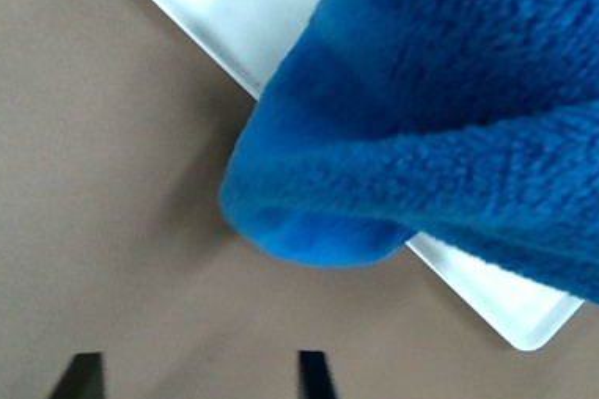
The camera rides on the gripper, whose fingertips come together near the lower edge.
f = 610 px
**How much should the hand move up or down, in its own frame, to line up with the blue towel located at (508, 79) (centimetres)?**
Up by 7.9 centimetres.

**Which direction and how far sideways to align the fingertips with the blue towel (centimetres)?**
Right by 5.0 centimetres.

